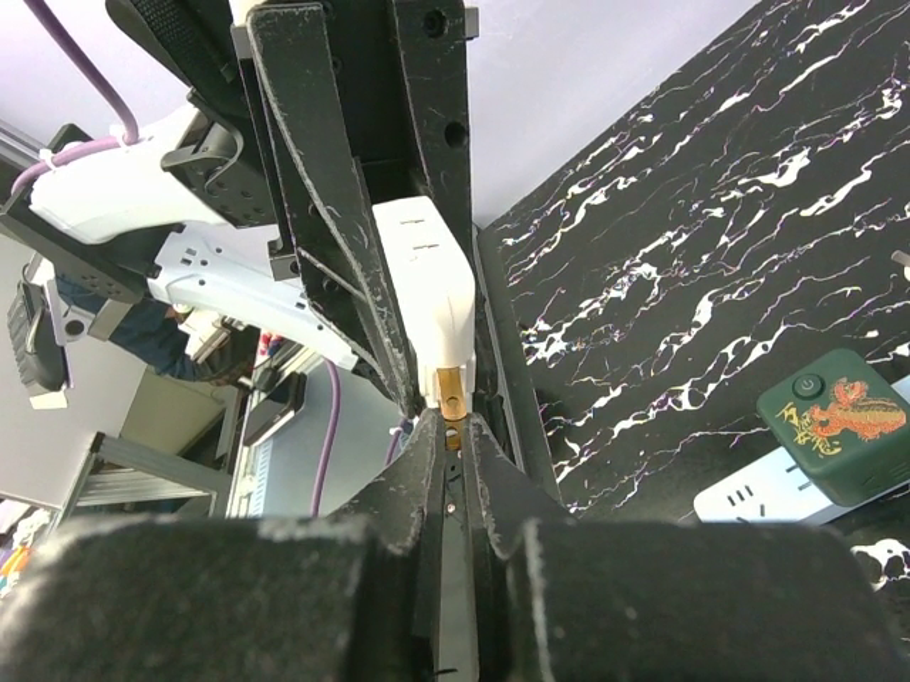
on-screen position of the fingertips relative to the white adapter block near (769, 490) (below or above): above
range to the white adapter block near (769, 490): 0.34 m
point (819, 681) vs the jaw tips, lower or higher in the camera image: lower
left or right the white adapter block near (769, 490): right
